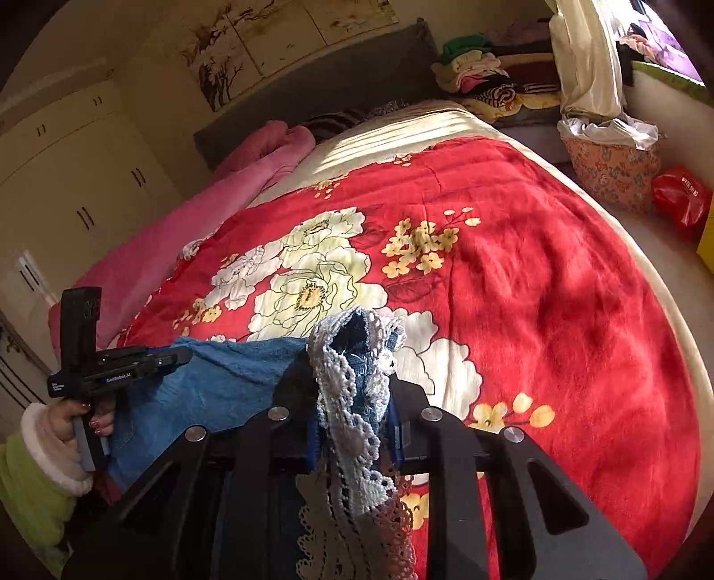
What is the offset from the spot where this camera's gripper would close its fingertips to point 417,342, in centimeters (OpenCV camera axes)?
(4.5, -0.1, 6.8)

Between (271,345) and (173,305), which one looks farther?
(173,305)

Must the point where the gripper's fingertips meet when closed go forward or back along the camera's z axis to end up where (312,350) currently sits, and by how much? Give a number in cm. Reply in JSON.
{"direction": "back", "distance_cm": 2.9}

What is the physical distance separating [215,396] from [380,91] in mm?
1973

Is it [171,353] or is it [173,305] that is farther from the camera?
[173,305]

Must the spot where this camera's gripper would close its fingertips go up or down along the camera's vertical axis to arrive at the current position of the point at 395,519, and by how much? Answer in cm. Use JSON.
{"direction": "down", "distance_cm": 4.0}

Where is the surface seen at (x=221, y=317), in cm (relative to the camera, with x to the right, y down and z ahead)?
(-18.5, 3.3, 34.9)

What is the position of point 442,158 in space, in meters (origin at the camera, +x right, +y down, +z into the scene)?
(0.162, -0.251, 0.444)

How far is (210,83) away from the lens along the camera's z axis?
65.88 inches

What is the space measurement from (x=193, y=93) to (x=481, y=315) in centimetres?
294.9

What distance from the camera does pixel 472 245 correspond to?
0.750 feet

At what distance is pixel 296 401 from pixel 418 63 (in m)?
2.081

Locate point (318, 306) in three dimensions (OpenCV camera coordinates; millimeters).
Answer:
(-36, 13, 279)

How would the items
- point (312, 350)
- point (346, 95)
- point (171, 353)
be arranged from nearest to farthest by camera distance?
point (312, 350)
point (171, 353)
point (346, 95)

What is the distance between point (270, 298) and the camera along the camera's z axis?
0.329 meters

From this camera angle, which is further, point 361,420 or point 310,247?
point 310,247

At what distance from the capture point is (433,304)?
8.46 inches

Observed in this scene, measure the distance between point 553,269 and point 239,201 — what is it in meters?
0.943

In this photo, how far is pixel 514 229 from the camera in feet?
0.732

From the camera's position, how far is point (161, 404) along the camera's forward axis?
0.755 feet

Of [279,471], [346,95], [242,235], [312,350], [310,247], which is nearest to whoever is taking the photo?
[279,471]

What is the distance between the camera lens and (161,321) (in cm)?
45.2

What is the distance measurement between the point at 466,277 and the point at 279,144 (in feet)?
4.928

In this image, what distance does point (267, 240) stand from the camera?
0.489 meters

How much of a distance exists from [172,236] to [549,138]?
170.0cm

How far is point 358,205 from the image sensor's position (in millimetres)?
426

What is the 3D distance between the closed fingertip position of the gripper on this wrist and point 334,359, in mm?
40
